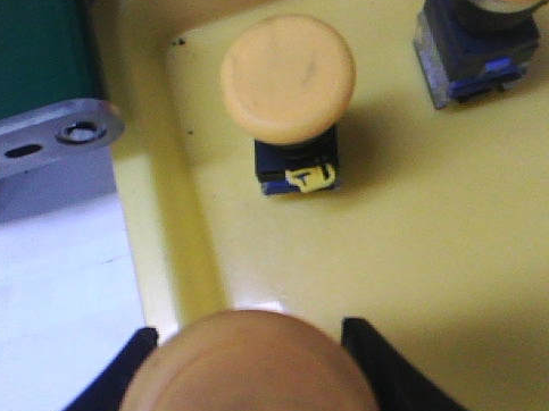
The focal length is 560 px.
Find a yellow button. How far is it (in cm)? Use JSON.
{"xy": [288, 69], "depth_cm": 15.4}
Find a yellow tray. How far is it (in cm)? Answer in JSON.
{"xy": [462, 236], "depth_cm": 21.2}
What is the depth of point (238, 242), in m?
0.22
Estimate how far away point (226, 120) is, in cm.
23.6
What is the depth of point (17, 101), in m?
0.17
